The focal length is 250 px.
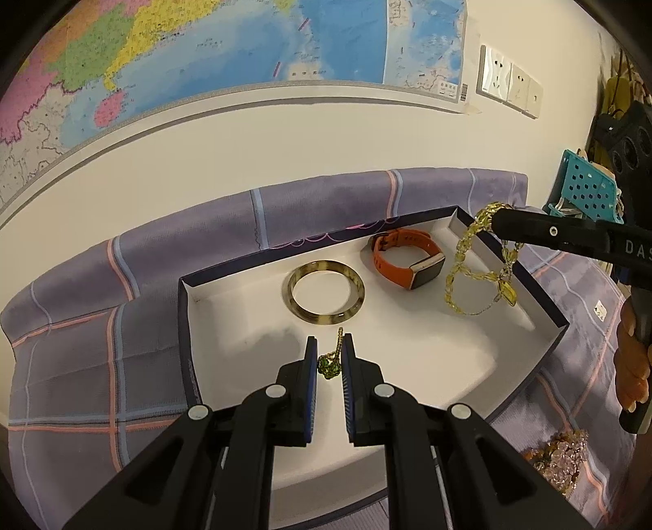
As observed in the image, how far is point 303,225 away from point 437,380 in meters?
0.206

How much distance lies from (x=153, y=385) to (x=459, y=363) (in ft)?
0.766

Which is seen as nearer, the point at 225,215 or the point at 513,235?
the point at 513,235

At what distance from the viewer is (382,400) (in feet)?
0.239

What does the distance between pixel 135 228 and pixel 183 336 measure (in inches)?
6.04

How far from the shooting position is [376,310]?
19.6 centimetres

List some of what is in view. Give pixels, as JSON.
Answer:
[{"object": "orange watch", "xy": [407, 263]}, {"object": "cloth", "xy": [82, 326]}, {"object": "teal perforated basket", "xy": [587, 189]}, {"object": "necklace", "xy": [468, 265]}, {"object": "tortoiseshell bangle", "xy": [324, 292]}]

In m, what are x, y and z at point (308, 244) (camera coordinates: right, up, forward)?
(-0.016, 0.032, 0.210)

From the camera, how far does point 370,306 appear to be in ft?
0.652

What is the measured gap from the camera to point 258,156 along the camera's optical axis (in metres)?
0.226

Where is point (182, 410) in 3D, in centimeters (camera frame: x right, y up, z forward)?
(-9.9, -8.9, 13.4)

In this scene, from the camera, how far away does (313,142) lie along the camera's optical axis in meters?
0.238

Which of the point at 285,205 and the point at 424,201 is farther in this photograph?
the point at 424,201

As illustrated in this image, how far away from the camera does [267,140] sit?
0.218 meters

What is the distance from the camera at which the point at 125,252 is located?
199 mm

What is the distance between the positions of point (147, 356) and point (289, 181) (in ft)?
0.733

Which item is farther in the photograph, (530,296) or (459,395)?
(530,296)

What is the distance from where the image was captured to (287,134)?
0.221 meters
